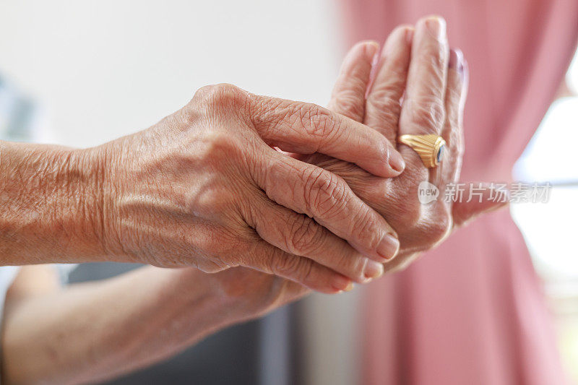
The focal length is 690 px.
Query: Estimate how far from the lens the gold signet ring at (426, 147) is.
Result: From the viewpoint of this photo, the gold signet ring at (426, 147) is 311 millimetres away.
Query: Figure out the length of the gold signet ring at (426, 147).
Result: The physical length of the gold signet ring at (426, 147) comes to roughly 21 millimetres.
